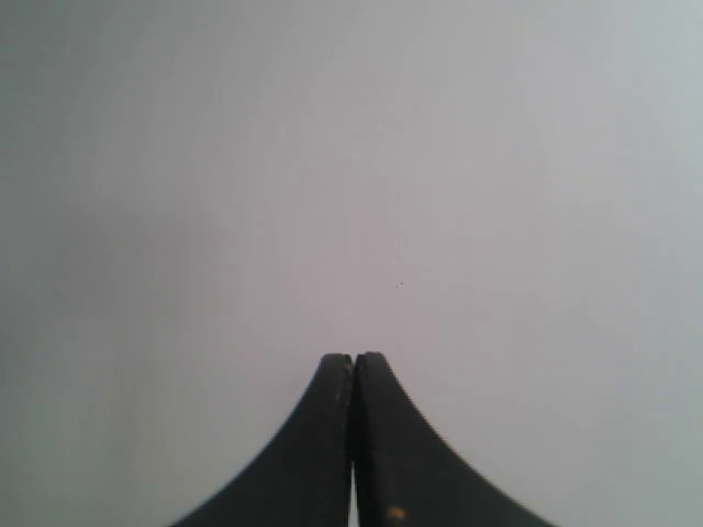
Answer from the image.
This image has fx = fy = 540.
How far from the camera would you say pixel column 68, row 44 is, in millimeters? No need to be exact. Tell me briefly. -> Roughly 630mm.
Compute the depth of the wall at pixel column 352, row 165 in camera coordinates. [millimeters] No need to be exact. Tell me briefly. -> Depth: 586mm.
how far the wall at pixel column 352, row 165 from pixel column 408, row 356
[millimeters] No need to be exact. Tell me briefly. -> About 211mm.
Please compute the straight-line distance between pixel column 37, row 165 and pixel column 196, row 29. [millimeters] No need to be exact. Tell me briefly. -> Roughly 238mm in a straight line.
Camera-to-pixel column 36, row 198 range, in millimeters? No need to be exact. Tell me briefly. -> Roughly 620mm.
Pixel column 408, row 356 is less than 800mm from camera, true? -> Yes.
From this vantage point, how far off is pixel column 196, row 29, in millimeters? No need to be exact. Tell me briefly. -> Roughly 613mm.
